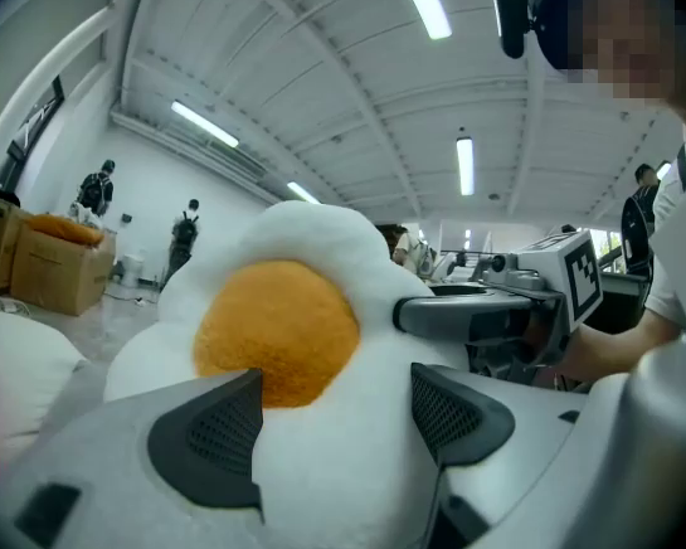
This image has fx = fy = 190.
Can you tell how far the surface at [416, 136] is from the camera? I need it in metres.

roughly 2.264 metres

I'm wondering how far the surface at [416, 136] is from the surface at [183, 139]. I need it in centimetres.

roughly 384.4 centimetres

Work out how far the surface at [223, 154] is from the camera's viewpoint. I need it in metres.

roughly 2.774 metres

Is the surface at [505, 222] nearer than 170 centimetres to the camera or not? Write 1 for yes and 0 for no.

0

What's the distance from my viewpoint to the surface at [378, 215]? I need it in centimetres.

roughly 469.0 centimetres

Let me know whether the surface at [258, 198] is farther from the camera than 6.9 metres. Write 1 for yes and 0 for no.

0

